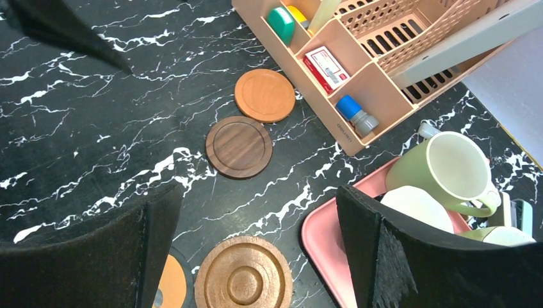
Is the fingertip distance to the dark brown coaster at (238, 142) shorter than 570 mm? yes
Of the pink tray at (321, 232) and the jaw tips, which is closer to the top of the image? The jaw tips.
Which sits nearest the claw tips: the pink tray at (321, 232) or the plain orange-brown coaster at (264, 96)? The pink tray.
